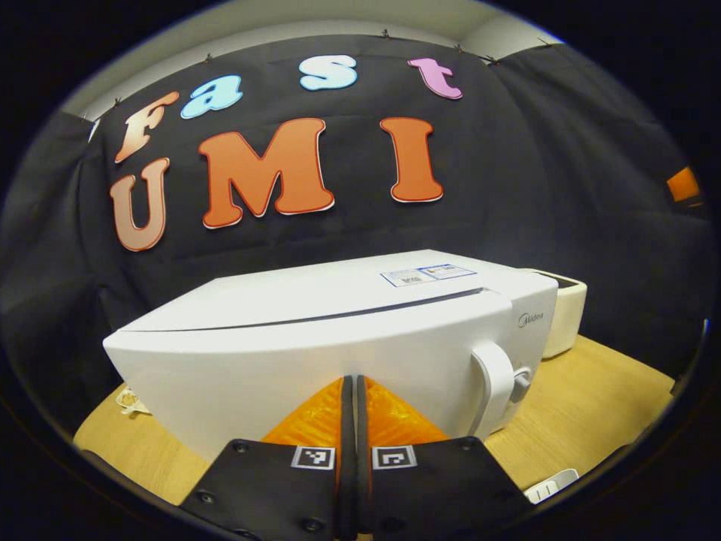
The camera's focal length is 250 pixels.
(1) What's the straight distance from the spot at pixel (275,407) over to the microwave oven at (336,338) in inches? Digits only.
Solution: 3
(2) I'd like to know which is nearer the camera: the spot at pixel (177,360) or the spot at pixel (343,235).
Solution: spot at pixel (177,360)
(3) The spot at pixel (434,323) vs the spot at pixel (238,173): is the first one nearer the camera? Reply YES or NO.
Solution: YES
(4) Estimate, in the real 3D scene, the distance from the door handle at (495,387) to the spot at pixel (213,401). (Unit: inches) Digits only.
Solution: 7
